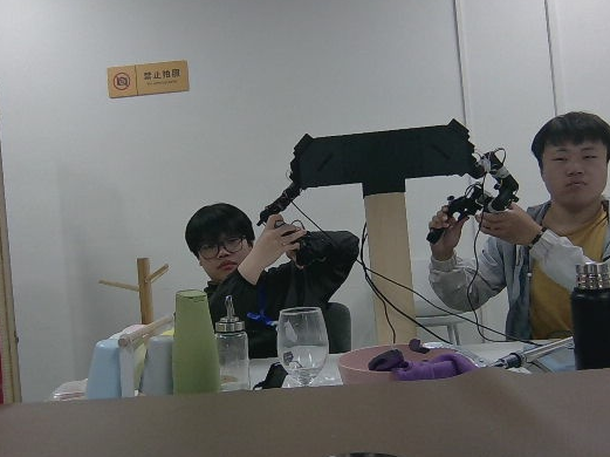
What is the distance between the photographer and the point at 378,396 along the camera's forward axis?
65.3 cm

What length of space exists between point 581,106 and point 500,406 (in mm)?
2378

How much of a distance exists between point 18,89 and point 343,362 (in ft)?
8.175

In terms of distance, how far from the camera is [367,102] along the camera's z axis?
262.8 centimetres

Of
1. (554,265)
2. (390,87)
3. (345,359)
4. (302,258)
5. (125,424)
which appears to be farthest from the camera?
(390,87)

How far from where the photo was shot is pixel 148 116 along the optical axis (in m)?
2.657

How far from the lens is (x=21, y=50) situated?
2.694 metres

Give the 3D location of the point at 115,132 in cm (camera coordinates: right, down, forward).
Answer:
(-92.8, -46.7, 265.9)

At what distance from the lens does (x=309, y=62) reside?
104.10 inches

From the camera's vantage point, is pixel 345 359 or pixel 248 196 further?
pixel 248 196

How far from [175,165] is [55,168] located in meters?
0.594

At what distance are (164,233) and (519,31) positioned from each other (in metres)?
1.941

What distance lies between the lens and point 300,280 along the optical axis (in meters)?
1.611

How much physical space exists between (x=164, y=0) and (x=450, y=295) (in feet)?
6.641

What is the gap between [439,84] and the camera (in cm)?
261.5

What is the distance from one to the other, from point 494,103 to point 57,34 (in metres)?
2.150

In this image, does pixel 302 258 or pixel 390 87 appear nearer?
pixel 302 258

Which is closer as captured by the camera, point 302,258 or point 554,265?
point 554,265

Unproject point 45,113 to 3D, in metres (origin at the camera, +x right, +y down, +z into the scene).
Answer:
(-1.283, -0.569, 2.675)

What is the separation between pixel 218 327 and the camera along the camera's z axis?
3.129 ft

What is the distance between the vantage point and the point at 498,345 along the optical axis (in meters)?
1.325

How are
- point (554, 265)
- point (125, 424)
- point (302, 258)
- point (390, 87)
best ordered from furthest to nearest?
1. point (390, 87)
2. point (302, 258)
3. point (554, 265)
4. point (125, 424)

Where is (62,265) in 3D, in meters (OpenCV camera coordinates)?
(-1.185, 0.180, 2.637)
